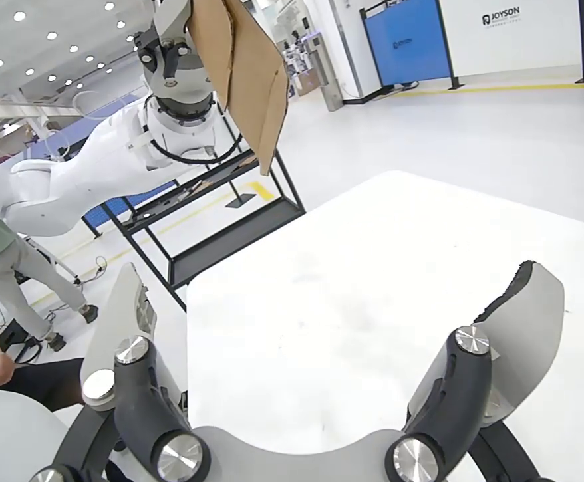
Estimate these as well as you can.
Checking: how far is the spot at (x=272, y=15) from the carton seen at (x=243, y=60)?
6.26 metres
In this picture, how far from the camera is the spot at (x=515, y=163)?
1.81 metres
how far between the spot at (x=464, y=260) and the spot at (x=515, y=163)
1.80 metres
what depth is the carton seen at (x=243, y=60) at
0.18 metres
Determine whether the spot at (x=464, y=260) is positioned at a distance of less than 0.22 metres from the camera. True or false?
false
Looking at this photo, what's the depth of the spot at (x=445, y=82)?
3.74 metres
